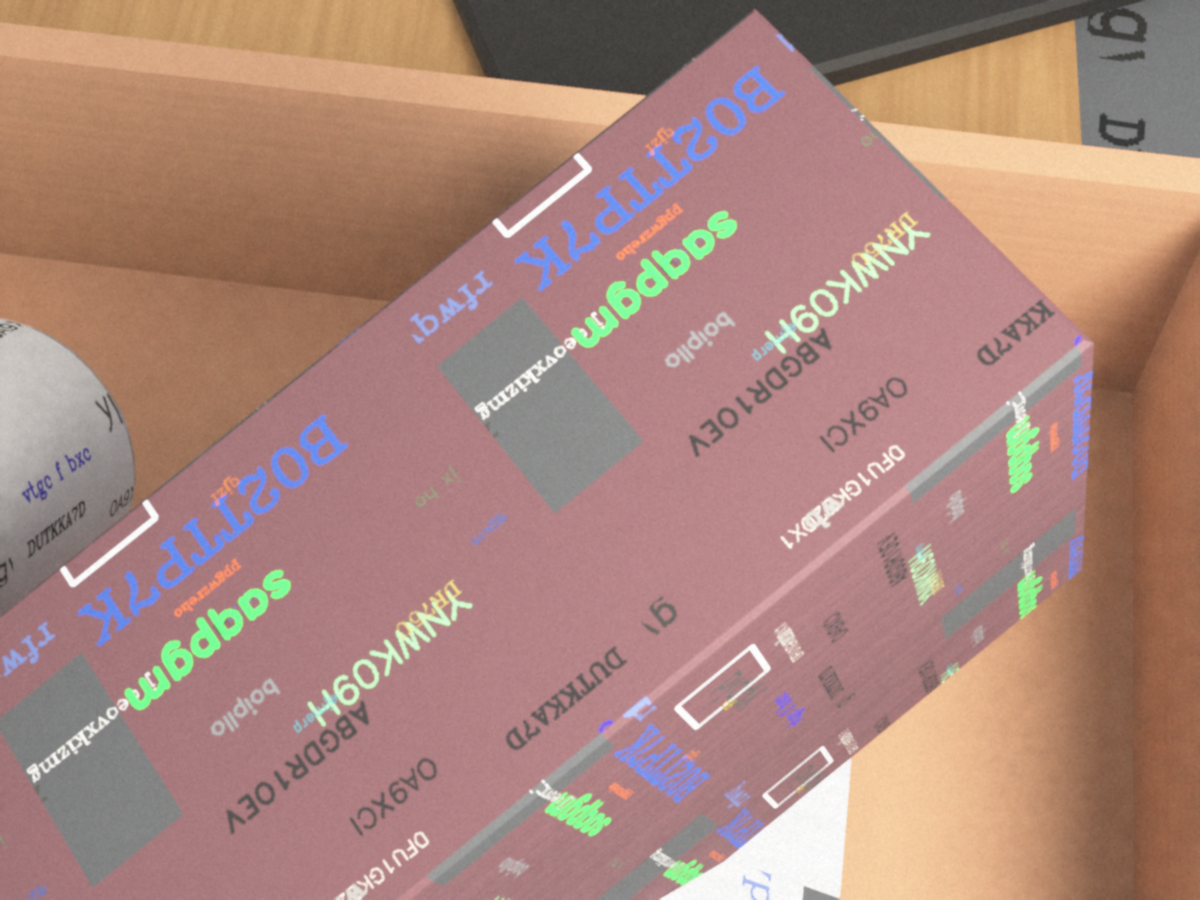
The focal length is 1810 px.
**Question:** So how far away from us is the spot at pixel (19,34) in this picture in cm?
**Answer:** The distance from the camera to the spot at pixel (19,34) comes out to 38.0 cm.

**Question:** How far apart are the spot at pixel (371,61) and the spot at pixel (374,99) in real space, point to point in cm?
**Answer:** The straight-line distance between the spot at pixel (371,61) and the spot at pixel (374,99) is 11.0 cm.

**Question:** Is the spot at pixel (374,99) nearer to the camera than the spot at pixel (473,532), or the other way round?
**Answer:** Depth-wise, of the spot at pixel (473,532) and the spot at pixel (374,99), the nearer is the spot at pixel (473,532).

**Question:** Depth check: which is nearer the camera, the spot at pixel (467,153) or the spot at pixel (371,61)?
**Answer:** Between the spot at pixel (467,153) and the spot at pixel (371,61), the one closer to the camera is the spot at pixel (467,153).

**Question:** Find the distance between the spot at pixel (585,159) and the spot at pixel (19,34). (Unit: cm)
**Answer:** The straight-line distance between the spot at pixel (585,159) and the spot at pixel (19,34) is 20.3 cm.

